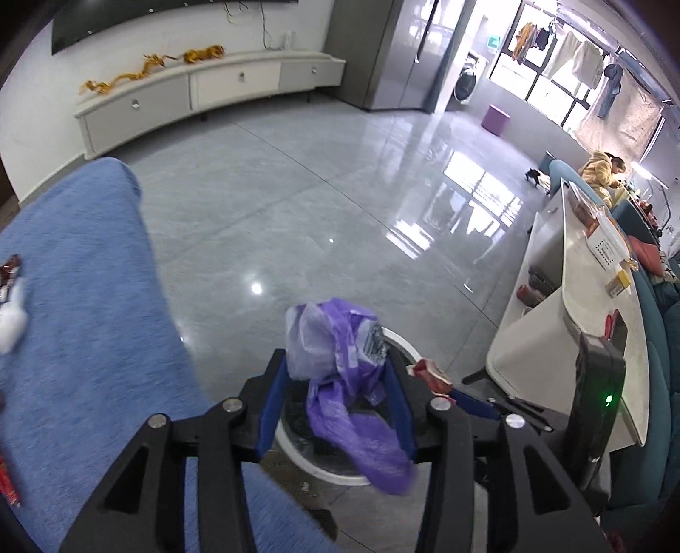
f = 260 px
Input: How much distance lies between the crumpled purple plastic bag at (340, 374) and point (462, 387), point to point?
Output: 68.5 centimetres
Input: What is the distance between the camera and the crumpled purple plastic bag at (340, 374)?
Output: 10.8 centimetres
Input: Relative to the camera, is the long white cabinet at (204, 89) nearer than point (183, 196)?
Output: No
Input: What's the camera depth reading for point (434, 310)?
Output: 76.8 centimetres
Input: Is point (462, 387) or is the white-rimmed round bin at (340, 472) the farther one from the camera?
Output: Point (462, 387)
